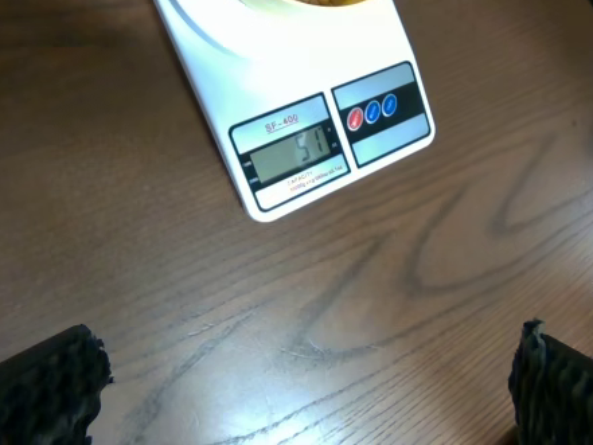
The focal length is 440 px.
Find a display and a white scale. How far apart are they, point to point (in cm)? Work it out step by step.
Display: at (296, 151), depth ~ 27.5 cm
White scale: at (307, 86), depth ~ 27.4 cm
Offset across the image ~ 4.1 cm
Depth offset = 27.5 - 27.4 = 0.1 cm
Total distance = sqrt(offset across the image**2 + depth offset**2) = sqrt(4.1**2 + 0.1**2) = 4.1 cm
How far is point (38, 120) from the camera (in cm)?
23.7
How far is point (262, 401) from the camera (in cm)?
27.7
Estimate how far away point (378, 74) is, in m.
0.295
